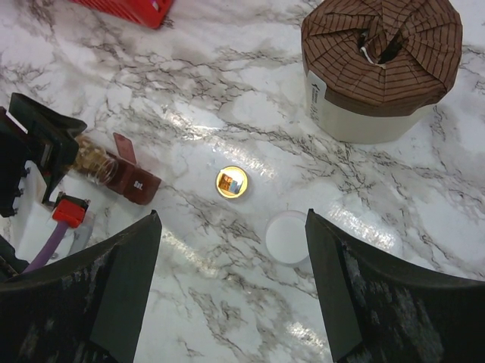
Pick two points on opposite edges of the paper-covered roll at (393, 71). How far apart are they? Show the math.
True size ≈ 10.7 cm
Edge pixels: (305, 71), (456, 71)
Size in pixels = 456 - 305 = 151 px
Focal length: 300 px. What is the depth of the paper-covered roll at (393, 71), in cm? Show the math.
Distance from the camera = focal length · true size / size in pixels = 300 · 10.7 / 151 = 21.3 cm
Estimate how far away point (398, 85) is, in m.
0.22
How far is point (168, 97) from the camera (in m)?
0.39
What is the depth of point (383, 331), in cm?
6.9
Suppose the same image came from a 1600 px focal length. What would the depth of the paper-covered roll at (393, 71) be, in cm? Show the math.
Distance from the camera = focal length · true size / size in pixels = 1600 · 10.7 / 151 = 113.4 cm
